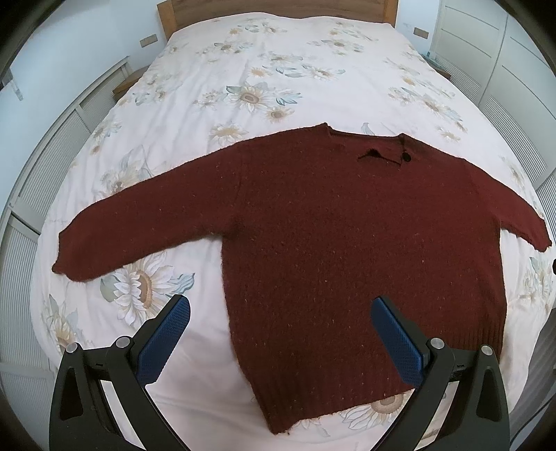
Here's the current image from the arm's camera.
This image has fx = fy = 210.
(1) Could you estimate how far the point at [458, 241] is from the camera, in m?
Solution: approx. 0.264 m
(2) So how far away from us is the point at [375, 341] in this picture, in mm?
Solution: approx. 219 mm
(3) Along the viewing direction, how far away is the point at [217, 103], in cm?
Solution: approx. 45.3 cm
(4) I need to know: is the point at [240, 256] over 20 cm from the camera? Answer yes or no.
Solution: yes
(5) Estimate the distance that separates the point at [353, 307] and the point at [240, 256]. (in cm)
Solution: approx. 15.8 cm
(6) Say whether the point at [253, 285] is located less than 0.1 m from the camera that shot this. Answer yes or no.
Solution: no
